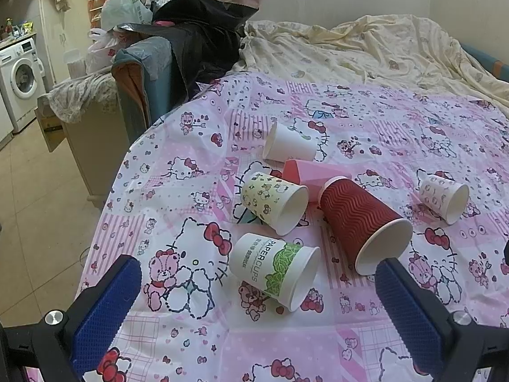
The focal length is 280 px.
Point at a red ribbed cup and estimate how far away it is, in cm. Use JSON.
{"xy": [371, 232], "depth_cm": 27.5}
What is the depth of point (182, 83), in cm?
60.9
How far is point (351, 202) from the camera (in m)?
0.326
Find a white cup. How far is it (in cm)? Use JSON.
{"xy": [281, 269], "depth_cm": 25.2}
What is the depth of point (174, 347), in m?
0.218
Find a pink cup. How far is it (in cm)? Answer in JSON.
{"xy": [311, 174], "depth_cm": 37.8}
